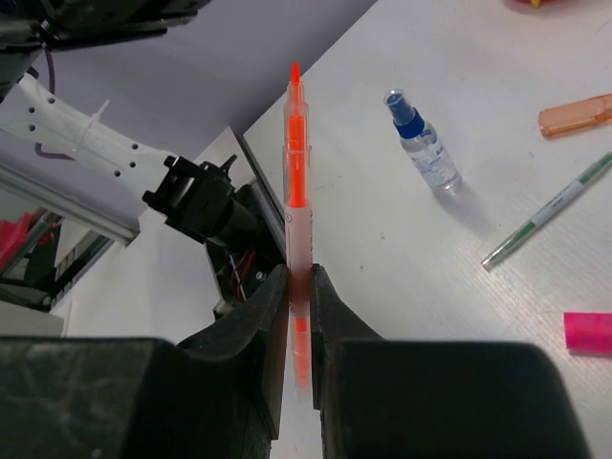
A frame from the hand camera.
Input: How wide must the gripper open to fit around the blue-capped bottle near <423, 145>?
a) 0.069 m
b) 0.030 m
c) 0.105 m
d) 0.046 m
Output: b)
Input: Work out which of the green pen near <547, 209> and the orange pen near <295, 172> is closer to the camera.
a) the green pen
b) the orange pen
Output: b)
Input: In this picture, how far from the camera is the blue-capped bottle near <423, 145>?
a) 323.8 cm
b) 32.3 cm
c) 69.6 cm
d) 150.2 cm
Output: b)
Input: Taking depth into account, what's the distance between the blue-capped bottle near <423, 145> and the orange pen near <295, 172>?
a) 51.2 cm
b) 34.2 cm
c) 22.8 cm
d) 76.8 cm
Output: c)
